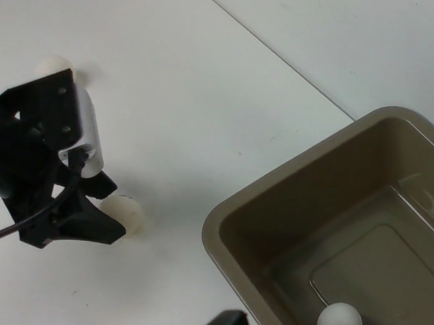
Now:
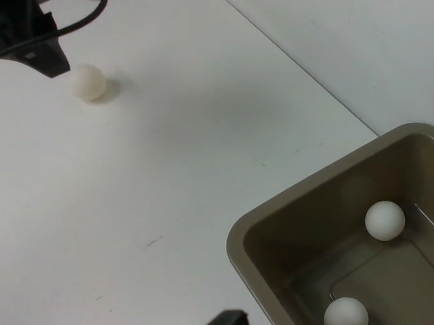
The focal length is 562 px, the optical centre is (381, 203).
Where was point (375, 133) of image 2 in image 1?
[350, 117]
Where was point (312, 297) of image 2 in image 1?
[292, 285]
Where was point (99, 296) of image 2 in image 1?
[75, 291]
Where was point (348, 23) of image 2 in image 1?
[320, 7]
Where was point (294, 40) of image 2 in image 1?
[266, 25]
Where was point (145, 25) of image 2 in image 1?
[113, 14]
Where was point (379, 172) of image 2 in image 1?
[355, 157]
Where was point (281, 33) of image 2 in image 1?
[253, 19]
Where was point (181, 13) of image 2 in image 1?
[150, 0]
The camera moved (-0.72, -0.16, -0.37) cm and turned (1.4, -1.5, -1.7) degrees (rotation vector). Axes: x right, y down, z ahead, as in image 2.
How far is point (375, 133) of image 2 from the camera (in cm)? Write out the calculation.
Same point in image 1: (350, 117)
Lens distortion: small
Without the rotation = (350, 117) rotated by (-1.4, 1.5, 1.7) degrees = (367, 130)
Disparity in x = 367 - 375 = -8 px, too small to triangulate
Estimated depth ≈ 65.5 cm
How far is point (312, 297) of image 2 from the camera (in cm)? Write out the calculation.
Same point in image 1: (292, 285)
Lens distortion: small
Without the rotation = (292, 285) rotated by (-1.4, 1.5, 1.7) degrees = (304, 296)
Disparity in x = 304 - 312 = -8 px, too small to triangulate
Estimated depth ≈ 54.6 cm
